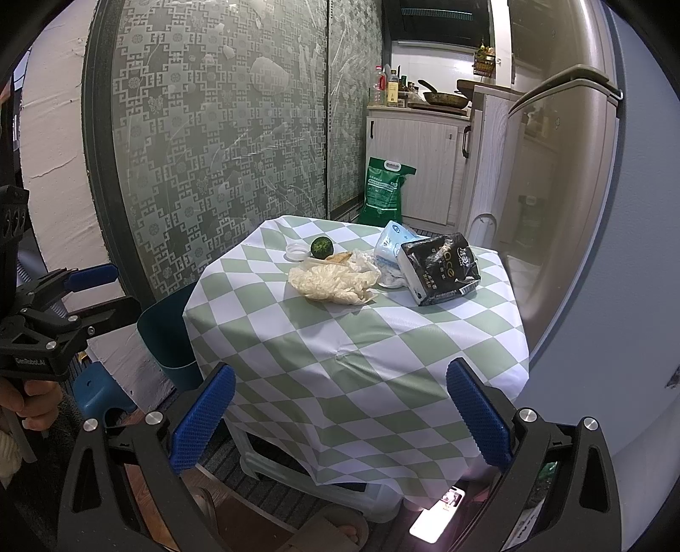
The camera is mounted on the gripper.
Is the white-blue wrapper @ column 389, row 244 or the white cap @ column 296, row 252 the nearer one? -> The white-blue wrapper
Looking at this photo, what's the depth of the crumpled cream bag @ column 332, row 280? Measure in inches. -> 8.0 inches
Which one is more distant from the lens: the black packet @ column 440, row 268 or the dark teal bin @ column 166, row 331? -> The dark teal bin
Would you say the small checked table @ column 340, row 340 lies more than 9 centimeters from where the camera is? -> Yes
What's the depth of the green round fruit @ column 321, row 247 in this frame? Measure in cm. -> 29.0 centimeters
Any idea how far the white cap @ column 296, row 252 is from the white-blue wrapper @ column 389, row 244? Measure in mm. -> 123 millimeters
